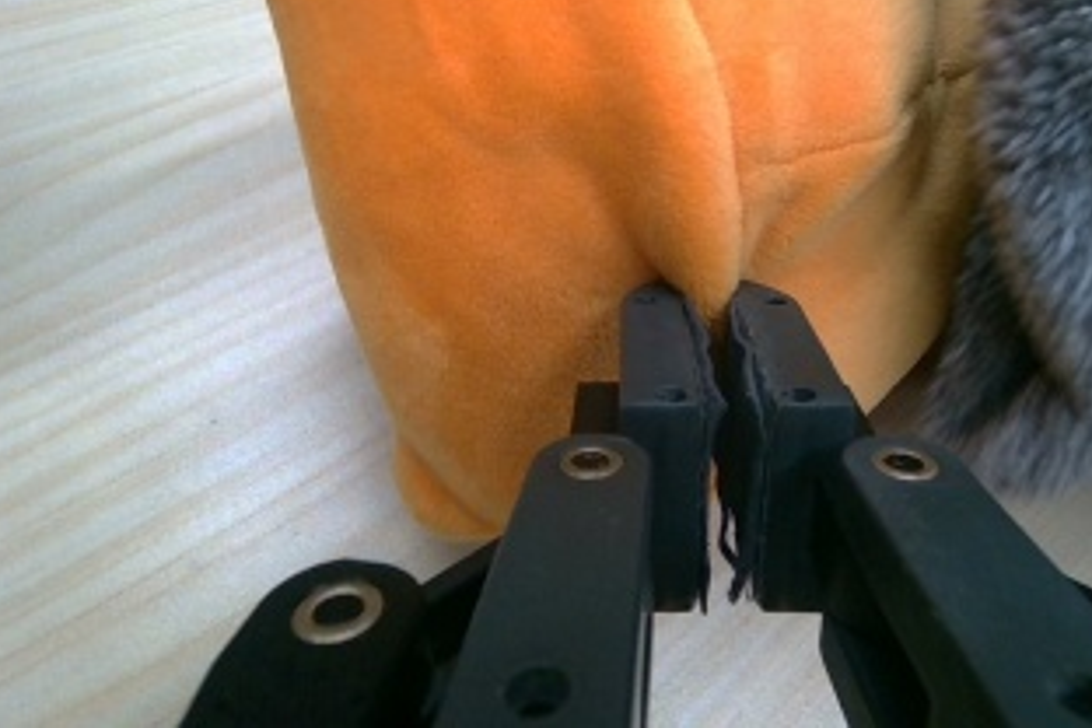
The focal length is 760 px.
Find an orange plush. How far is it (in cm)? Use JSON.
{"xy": [631, 85], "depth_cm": 8.8}
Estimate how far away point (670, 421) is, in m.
0.076
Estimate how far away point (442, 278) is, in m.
0.098
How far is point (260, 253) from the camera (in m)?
0.166
